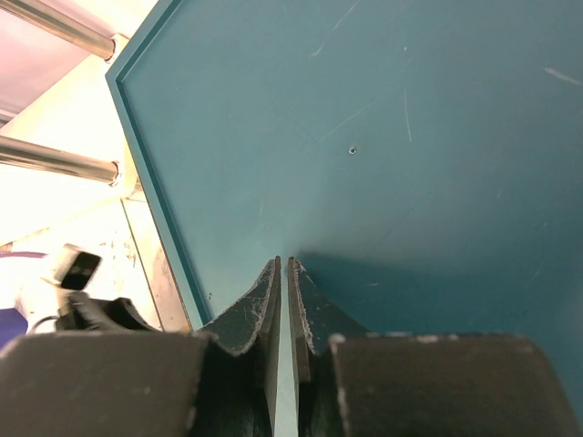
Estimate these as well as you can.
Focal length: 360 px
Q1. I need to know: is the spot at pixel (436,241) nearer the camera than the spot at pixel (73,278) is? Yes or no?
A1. yes

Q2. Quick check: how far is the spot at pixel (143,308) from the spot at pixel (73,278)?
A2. around 11.1 cm

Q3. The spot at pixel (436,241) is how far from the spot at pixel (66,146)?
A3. around 50.4 cm

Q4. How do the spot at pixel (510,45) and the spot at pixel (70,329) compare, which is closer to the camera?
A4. the spot at pixel (510,45)

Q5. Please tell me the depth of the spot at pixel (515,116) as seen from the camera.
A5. around 11.3 cm

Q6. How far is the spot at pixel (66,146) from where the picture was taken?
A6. around 47.1 cm

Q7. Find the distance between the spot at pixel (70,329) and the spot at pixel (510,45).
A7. around 36.5 cm

